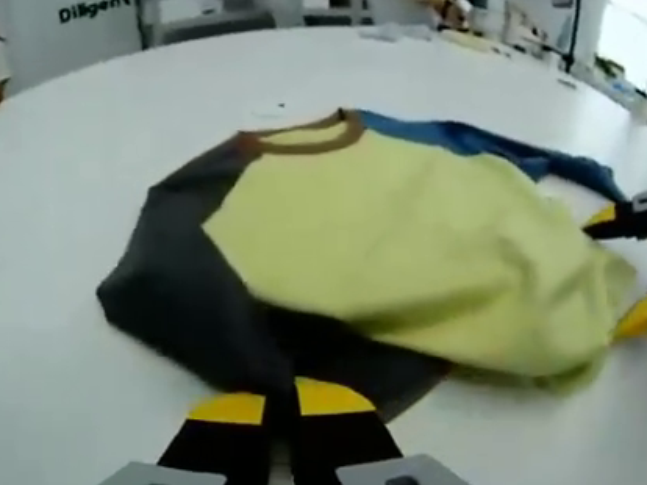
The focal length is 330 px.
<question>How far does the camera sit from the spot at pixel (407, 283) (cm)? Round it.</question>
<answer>Approx. 16cm.</answer>
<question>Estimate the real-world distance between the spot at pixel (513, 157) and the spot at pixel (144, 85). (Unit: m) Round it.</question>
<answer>Approx. 0.55m.</answer>
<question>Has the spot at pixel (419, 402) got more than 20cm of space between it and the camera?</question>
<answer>Nope.</answer>
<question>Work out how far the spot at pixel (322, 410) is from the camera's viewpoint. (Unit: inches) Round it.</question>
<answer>Approx. 4in.</answer>
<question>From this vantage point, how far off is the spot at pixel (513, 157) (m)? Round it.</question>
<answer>Approx. 0.33m.</answer>
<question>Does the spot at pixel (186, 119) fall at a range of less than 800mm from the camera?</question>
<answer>Yep.</answer>
